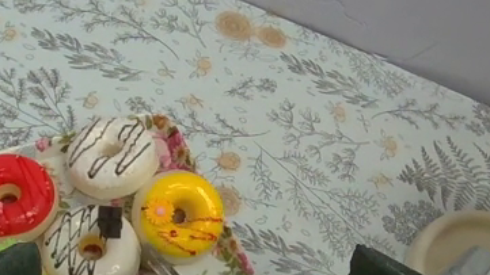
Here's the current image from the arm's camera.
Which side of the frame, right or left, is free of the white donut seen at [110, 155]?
Right.

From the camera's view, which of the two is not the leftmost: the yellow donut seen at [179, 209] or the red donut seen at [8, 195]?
The yellow donut.

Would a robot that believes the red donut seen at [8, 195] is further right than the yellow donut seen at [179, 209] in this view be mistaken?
Yes.

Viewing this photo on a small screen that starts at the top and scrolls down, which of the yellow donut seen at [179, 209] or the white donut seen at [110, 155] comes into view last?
The yellow donut.

